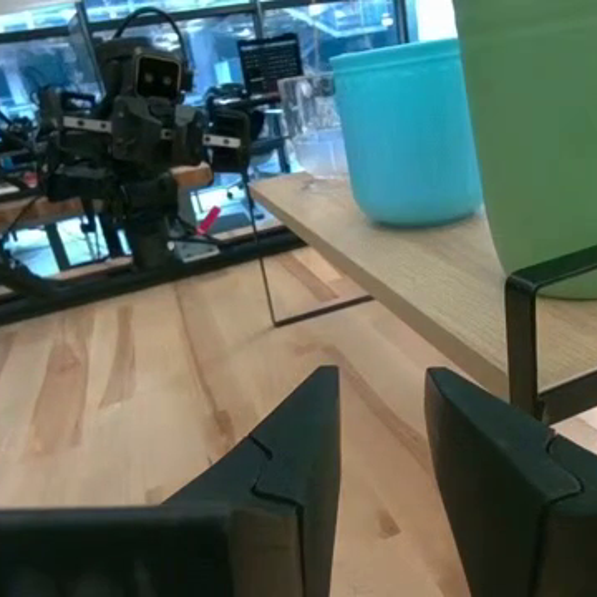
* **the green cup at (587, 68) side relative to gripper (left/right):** right
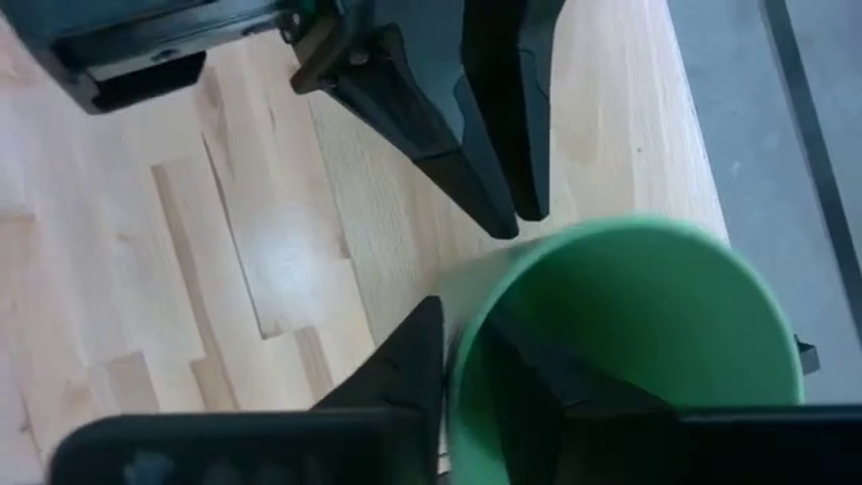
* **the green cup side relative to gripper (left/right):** right
